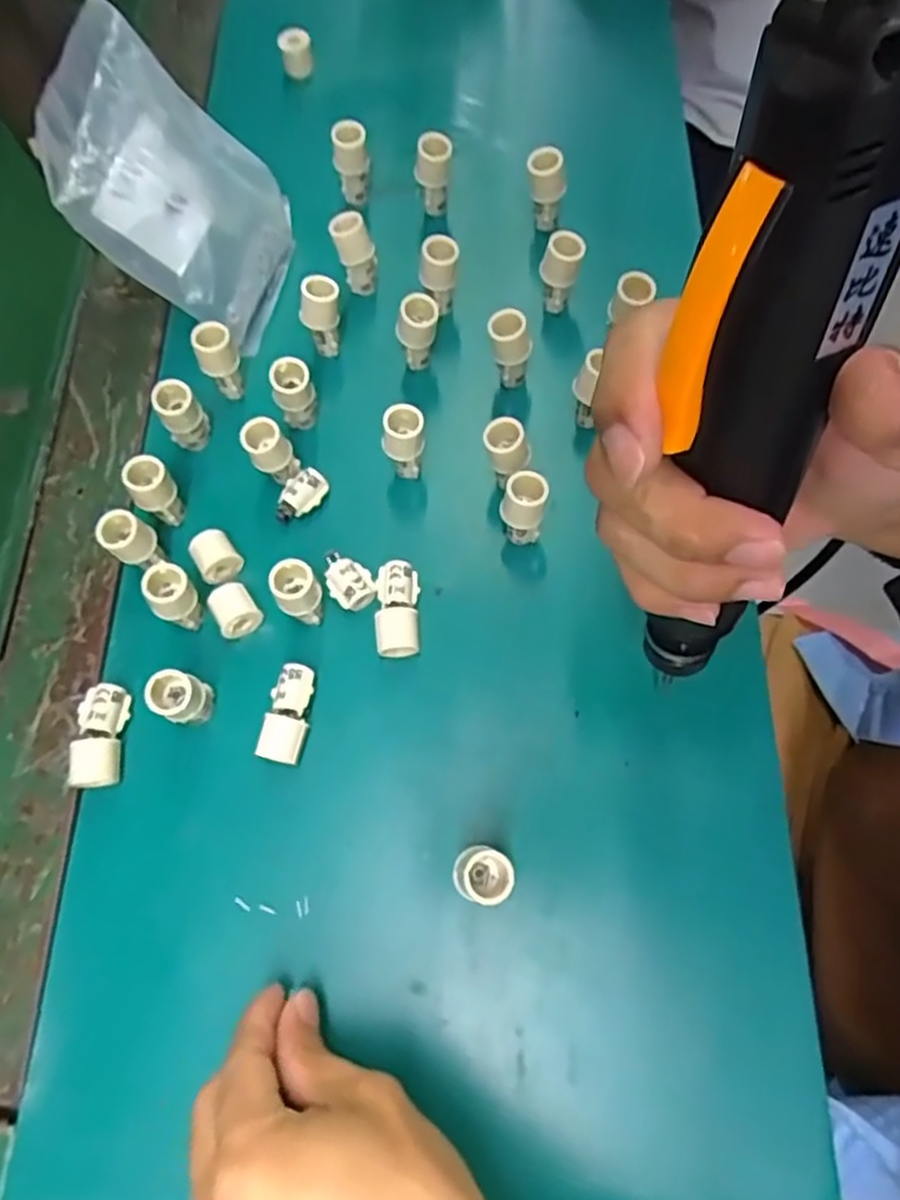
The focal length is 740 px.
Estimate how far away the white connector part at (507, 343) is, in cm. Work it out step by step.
Edge pixels: (499, 309), (518, 386)
Actual size: about 4.0 cm
Apparent size = sqrt((518 - 499)^2 + (386 - 309)^2) = 79 px
Distance from the camera = focal length * actual size / apparent size = 740 * 4.0 / 79 = 37.5 cm
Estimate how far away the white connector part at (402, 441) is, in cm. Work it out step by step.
Edge pixels: (402, 403), (402, 478)
Actual size: about 3.7 cm
Apparent size = 478 - 403 = 75 px
Distance from the camera = focal length * actual size / apparent size = 740 * 3.7 / 75 = 36.5 cm
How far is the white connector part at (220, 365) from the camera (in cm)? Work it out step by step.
Edge pixels: (205, 322), (234, 400)
Actual size: about 4.4 cm
Apparent size = sqrt((234 - 205)^2 + (400 - 322)^2) = 83 px
Distance from the camera = focal length * actual size / apparent size = 740 * 4.4 / 83 = 39.2 cm
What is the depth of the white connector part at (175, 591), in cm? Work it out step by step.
Edge pixels: (154, 563), (194, 630)
Actual size: about 3.6 cm
Apparent size = sqrt((194 - 154)^2 + (630 - 563)^2) = 78 px
Distance from the camera = focal length * actual size / apparent size = 740 * 3.6 / 78 = 34.2 cm
